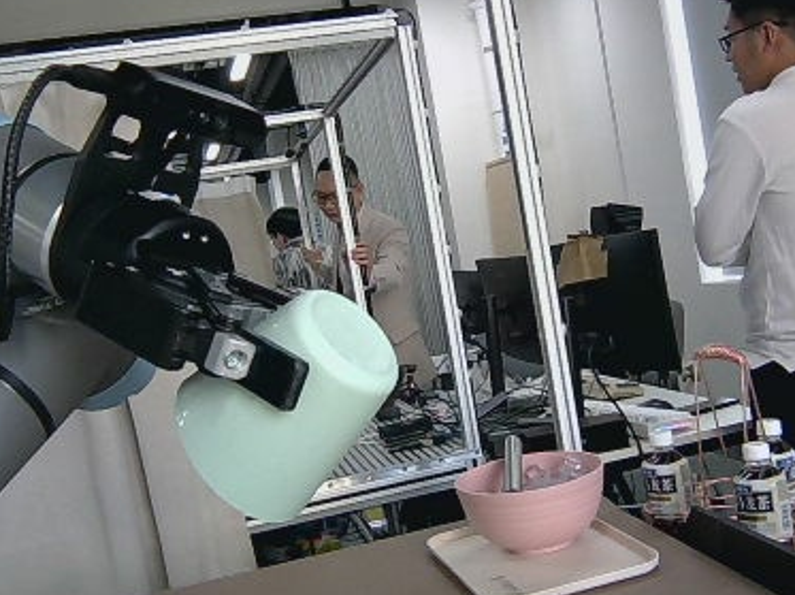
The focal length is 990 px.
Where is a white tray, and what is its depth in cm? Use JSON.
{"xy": [501, 579], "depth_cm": 118.3}
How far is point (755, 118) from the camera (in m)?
2.060
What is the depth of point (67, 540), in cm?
190.2
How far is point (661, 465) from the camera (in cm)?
130.9
